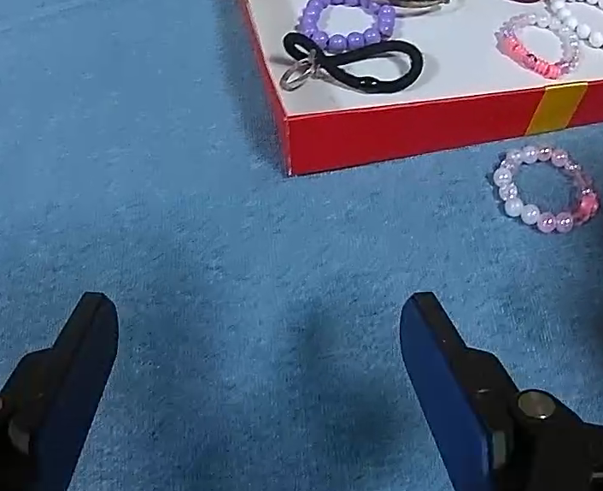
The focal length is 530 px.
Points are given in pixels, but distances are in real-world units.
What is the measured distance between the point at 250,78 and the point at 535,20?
17.4 cm

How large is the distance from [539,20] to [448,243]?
16.9 centimetres

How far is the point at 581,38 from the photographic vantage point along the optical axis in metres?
0.263

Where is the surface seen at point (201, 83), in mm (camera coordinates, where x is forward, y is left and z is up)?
(257, 51, 83)

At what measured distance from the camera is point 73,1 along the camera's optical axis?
319mm

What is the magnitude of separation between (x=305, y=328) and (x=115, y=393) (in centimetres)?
7.1

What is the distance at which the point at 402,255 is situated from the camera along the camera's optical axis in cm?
19.7

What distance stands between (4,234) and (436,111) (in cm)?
19.2

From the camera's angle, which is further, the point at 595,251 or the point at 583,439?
the point at 595,251

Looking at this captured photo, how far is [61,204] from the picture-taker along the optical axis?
215 millimetres

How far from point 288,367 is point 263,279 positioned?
1.39 inches

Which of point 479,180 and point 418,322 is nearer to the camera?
point 418,322

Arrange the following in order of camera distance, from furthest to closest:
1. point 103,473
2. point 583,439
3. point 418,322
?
point 103,473 → point 418,322 → point 583,439

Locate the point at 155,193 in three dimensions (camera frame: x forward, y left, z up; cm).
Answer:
(21.7, 6.2, 2.1)

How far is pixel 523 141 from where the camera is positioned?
0.736ft

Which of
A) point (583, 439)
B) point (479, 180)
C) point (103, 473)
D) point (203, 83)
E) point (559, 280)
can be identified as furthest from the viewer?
point (203, 83)

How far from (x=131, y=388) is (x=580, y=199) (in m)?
0.191

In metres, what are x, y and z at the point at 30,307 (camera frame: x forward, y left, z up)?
(0.188, 0.106, -0.028)

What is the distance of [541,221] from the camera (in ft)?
0.639

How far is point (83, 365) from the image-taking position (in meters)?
0.093

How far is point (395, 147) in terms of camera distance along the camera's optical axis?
21.4 centimetres

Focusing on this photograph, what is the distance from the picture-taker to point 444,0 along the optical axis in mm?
275

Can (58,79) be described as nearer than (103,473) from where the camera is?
No
